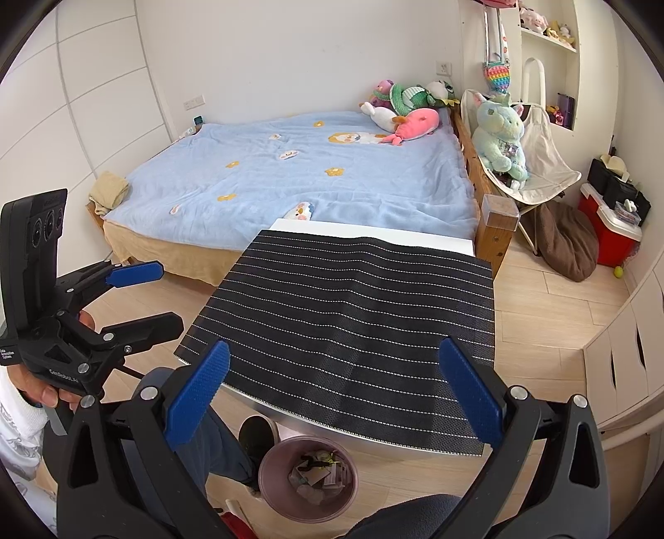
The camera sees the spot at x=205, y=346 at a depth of 0.330 m.
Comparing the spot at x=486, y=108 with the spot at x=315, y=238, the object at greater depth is the spot at x=486, y=108.
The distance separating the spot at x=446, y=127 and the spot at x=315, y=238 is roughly 1.025 m.
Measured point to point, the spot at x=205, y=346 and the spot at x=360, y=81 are 1.523 m apart.
